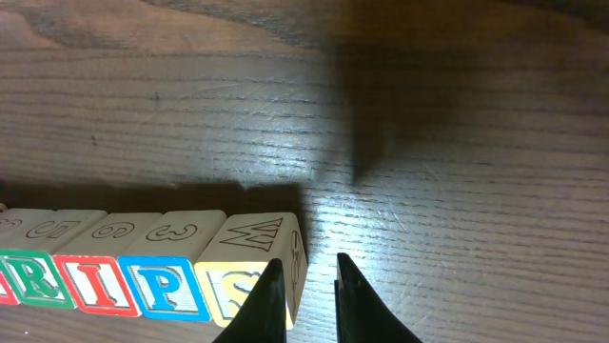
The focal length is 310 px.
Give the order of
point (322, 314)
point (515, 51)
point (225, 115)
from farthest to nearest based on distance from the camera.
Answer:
point (322, 314)
point (225, 115)
point (515, 51)

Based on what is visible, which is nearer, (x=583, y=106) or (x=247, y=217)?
(x=583, y=106)

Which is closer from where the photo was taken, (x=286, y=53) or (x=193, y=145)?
(x=286, y=53)

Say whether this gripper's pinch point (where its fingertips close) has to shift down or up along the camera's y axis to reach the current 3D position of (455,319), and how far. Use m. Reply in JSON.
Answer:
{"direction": "down", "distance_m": 0.027}

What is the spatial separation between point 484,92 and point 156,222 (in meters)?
0.127

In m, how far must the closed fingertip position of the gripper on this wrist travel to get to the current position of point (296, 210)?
0.033

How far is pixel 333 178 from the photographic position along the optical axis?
0.113 metres

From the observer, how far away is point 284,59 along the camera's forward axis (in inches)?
3.93

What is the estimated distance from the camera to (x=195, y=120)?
0.115 m

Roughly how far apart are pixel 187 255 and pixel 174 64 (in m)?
0.066

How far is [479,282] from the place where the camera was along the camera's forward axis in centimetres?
11.8

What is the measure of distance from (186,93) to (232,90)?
18mm

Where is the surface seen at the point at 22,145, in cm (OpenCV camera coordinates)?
(-12.6, -1.1, 13.7)

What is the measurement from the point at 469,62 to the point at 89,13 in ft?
0.416

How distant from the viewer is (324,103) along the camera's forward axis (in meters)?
0.103

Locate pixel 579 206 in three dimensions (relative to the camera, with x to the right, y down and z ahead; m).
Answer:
(0.090, 0.012, 0.099)

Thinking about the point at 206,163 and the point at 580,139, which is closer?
the point at 580,139

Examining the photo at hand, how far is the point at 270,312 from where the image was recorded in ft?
0.210

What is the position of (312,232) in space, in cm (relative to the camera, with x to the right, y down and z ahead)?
(0.4, 2.5, 12.4)

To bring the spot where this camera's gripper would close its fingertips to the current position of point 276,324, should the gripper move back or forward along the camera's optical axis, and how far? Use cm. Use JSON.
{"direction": "back", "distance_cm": 2.3}

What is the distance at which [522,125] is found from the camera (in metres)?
0.093

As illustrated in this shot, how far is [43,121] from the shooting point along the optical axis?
0.130m

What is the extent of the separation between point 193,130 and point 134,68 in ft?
0.099

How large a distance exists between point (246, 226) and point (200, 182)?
0.028 meters

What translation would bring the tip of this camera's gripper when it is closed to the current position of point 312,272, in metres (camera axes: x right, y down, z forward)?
(0.005, 0.009, 0.038)

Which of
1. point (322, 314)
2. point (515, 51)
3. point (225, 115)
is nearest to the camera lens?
point (515, 51)

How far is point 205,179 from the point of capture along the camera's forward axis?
0.409 feet
